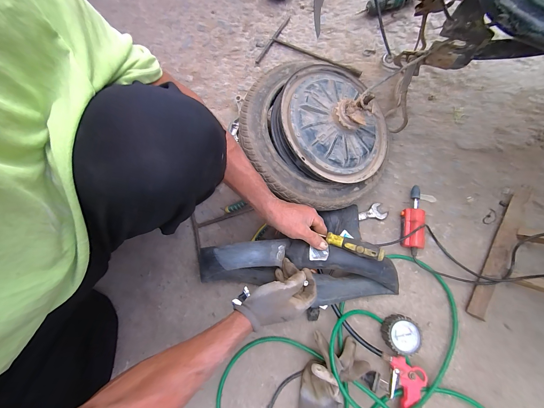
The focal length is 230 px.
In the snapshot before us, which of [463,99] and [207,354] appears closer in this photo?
[207,354]

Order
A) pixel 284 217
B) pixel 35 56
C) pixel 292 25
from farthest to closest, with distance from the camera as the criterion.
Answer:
pixel 292 25, pixel 284 217, pixel 35 56

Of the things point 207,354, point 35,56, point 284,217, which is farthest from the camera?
point 284,217

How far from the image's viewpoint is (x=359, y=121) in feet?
1.40

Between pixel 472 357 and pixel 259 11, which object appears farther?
pixel 259 11

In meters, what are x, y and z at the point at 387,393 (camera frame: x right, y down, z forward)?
(0.223, 0.365, 0.443)

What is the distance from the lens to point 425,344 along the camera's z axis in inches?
19.25

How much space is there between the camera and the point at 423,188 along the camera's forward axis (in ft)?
1.87

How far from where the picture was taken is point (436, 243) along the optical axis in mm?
538

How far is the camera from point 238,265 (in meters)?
0.42

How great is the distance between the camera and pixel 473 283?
0.49 meters

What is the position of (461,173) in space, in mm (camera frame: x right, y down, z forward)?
(480, -76, 580)

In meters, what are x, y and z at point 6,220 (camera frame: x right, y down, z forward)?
(-0.210, 0.013, 0.181)

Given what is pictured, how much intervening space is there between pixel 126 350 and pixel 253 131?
548mm

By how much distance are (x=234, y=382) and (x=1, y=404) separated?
1.172 feet

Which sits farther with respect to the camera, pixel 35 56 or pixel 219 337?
pixel 219 337

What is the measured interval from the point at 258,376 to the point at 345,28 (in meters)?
0.95

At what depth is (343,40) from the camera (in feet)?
2.25

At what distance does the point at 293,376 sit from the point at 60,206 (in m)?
0.51

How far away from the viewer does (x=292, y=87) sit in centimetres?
45.2

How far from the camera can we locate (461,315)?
0.50 meters

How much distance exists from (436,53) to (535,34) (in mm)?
165

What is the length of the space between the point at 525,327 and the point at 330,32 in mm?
890
